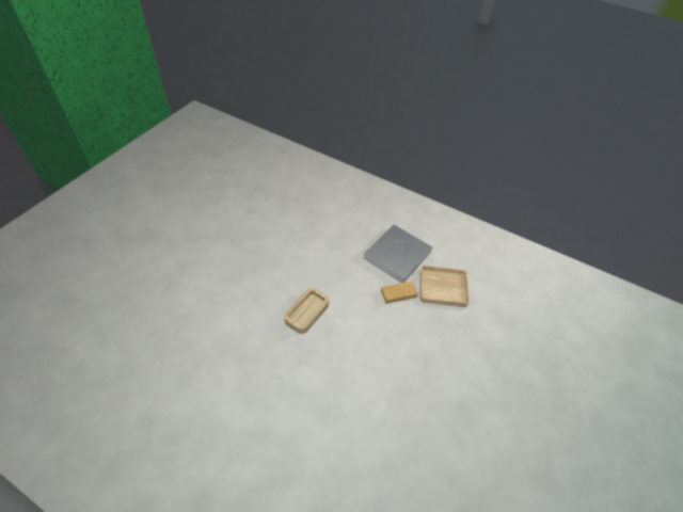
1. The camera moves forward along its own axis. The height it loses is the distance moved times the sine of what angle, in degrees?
51
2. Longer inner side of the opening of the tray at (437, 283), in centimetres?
11
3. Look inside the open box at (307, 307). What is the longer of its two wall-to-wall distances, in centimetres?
9
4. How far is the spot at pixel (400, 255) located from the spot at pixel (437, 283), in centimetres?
11
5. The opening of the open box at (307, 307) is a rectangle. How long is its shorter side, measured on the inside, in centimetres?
4
